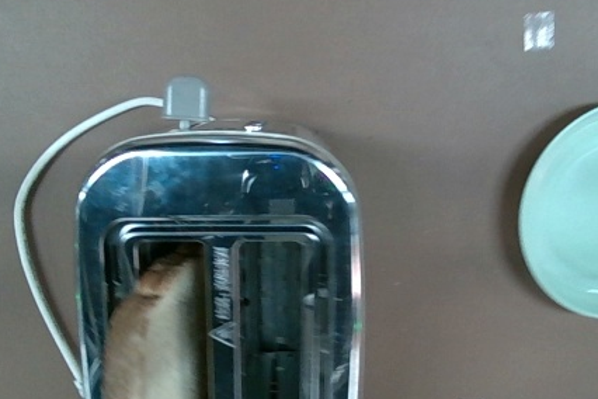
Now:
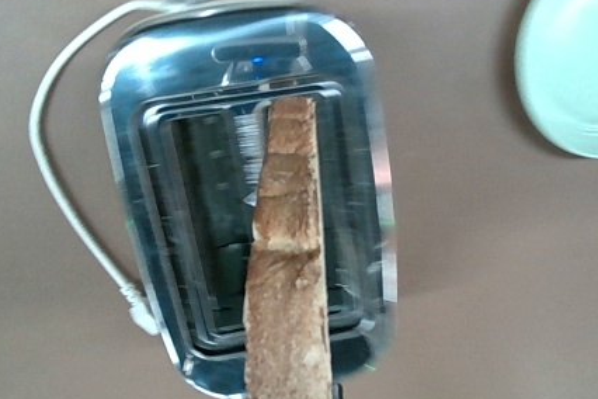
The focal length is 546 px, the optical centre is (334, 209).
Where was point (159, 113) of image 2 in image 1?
[132, 232]
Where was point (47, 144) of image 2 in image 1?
[29, 225]
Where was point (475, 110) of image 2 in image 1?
[470, 249]
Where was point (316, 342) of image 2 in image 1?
moved
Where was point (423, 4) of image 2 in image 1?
[430, 140]
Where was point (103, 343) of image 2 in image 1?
out of view
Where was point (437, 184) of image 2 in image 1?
[422, 319]
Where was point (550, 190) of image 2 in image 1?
[540, 340]
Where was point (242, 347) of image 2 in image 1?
out of view
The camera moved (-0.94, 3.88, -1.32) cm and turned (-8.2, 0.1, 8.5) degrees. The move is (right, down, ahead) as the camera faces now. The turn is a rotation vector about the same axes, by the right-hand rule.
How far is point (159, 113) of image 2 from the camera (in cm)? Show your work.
Same point in image 1: (132, 232)
Lens distortion: small
Without the rotation = (132, 232) rotated by (8.2, -0.1, -8.5) degrees = (131, 184)
Disparity in y = 184 - 113 = 71 px
Pixels from centre = 184 - 209 = -25 px
Depth = (focal length · move down - pixels from centre · move ahead) / disparity = (546 · 3.88 - (-25) · (-1.32)) / 71 = (2118.48 - 33) / 71 = 2085.48 / 71 = 29.4 cm
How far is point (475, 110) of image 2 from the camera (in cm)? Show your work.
Same point in image 1: (470, 249)
Lens distortion: small
Without the rotation = (470, 249) rotated by (8.2, -0.1, -8.5) degrees = (468, 150)
Disparity in y = 150 - 110 = 40 px
Pixels from centre = 150 - 209 = -59 px
Depth = (focal length · move down - pixels from centre · move ahead) / disparity = (546 · 3.88 - (-59) · (-1.32)) / 40 = (2118.48 - 77.88) / 40 = 2040.6 / 40 = 51.0 cm
